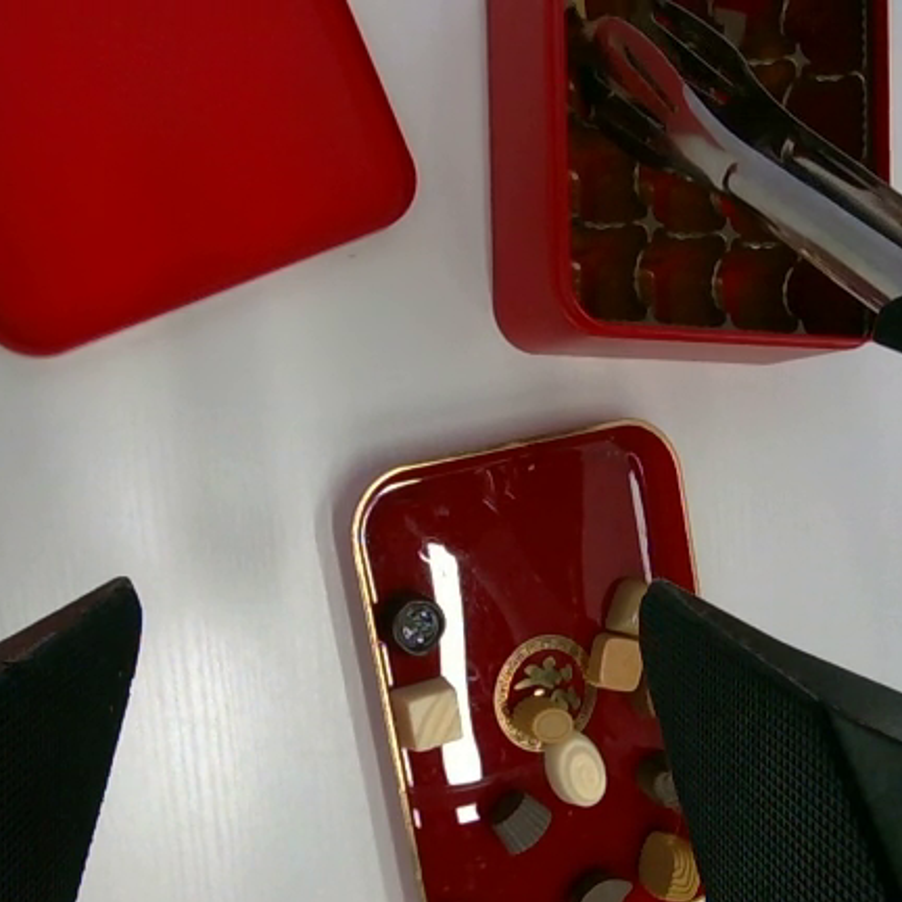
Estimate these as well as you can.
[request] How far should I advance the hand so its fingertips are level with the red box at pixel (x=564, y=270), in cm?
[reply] 19.8 centimetres
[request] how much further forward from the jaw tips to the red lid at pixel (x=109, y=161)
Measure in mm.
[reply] 220 millimetres
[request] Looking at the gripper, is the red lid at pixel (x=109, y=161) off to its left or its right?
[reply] Left
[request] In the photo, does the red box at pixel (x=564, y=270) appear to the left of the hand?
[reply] No
